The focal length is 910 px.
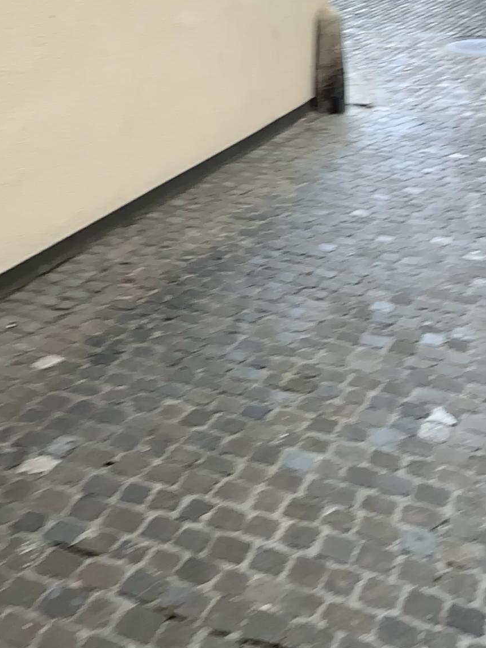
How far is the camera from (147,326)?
3.37 m

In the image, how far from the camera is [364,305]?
11.7ft

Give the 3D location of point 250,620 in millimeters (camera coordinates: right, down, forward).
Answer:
(16, 661, 2038)

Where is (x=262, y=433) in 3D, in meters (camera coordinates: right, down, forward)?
(0.06, 0.33, 2.74)

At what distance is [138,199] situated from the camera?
4.62m

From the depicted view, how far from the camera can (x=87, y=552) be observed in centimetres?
225

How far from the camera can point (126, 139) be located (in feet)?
14.1

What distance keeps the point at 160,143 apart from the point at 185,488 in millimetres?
2528

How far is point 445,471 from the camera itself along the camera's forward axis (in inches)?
101

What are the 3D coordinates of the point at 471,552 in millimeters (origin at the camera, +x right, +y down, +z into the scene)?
(568, 569, 2250)

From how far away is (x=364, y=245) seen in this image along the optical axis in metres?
4.14

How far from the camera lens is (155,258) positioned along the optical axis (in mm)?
3951

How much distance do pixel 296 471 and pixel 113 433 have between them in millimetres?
570

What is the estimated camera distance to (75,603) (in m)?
2.09
